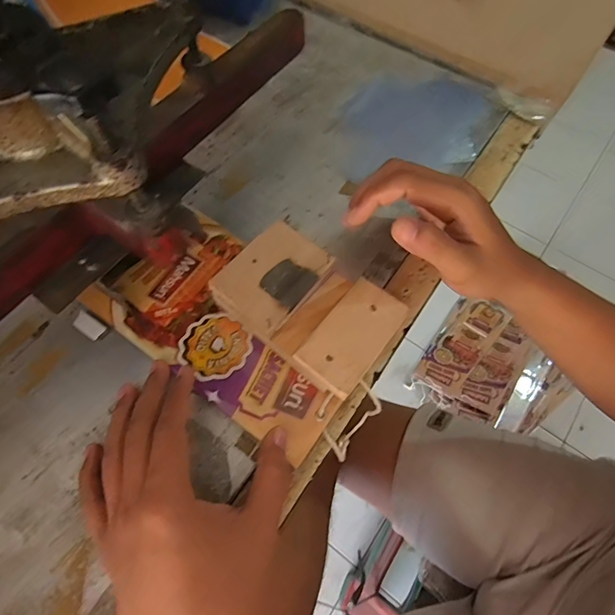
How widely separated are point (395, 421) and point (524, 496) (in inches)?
6.81

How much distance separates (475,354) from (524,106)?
906 millimetres

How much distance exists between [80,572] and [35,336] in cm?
17.3

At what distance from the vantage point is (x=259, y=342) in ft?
1.021

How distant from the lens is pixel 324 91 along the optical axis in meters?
0.438

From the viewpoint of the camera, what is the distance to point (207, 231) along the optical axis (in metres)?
0.358

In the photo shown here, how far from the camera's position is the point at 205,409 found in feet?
0.959

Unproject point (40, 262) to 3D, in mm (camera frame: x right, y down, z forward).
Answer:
(-179, -30, 272)

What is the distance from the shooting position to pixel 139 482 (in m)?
0.231

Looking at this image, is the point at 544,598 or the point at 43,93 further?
the point at 544,598

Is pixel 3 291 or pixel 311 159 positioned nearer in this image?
pixel 3 291

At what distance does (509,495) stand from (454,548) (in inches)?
3.61

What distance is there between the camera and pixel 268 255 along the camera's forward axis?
305 millimetres

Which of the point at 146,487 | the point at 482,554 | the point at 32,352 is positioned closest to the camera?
the point at 146,487

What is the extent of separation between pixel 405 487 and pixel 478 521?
8.1cm

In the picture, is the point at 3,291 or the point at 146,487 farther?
the point at 3,291

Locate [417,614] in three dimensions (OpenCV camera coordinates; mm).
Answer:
(121, 338, 445)

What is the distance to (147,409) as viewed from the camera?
0.270 meters

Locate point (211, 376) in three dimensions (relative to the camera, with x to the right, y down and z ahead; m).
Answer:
(-0.071, 0.051, 0.301)

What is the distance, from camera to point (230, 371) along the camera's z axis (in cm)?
30.3

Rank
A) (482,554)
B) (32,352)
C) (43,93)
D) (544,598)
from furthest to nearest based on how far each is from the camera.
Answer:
(482,554) > (544,598) > (32,352) > (43,93)

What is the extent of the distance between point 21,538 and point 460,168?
1.516 ft

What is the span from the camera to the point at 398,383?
123.0cm
